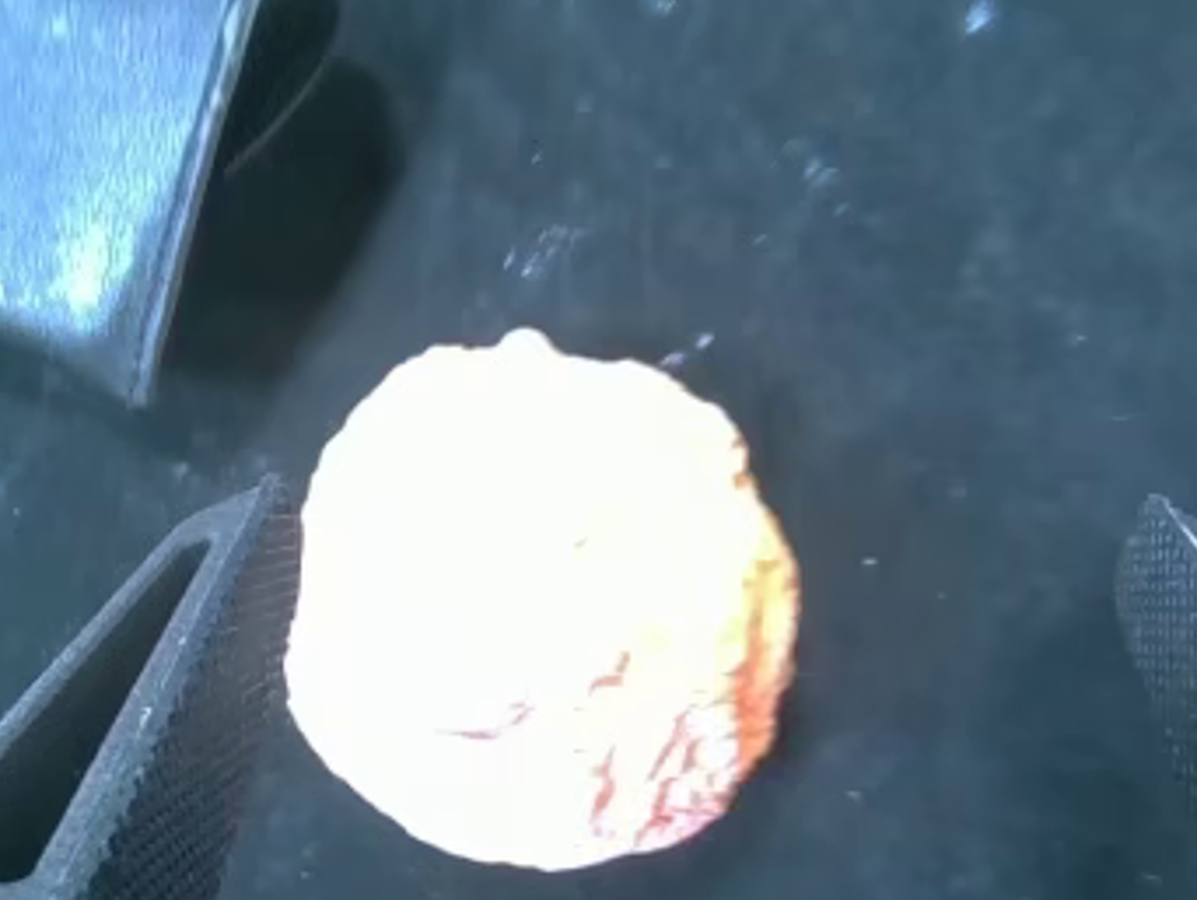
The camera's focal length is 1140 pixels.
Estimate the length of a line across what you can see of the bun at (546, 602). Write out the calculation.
Physical size: about 7.1 cm
Edge pixels: (514, 867), (576, 356)
Size in the image = sqrt((576 - 514)^2 + (867 - 356)^2) = 515 px
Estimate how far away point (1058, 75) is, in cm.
18.2
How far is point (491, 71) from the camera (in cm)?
18.8
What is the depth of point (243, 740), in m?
0.110
